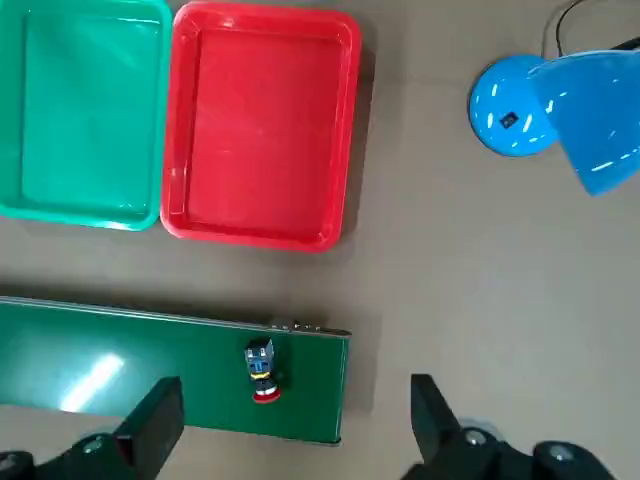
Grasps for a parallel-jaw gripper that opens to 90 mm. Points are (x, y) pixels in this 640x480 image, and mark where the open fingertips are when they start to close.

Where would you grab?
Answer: [[247, 371], [282, 365]]

